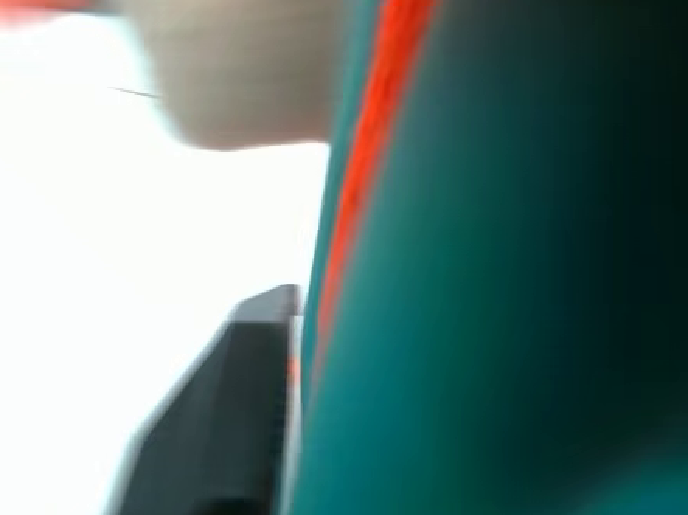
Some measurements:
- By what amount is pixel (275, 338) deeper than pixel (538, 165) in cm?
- around 2.4 cm
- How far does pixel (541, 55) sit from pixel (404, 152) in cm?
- around 1.5 cm
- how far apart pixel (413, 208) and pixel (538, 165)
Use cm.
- around 1.2 cm
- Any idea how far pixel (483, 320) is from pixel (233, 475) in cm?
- around 3.1 cm
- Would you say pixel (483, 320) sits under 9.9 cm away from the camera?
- yes
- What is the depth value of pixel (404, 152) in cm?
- around 6.1 cm
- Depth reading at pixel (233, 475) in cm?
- around 6.4 cm
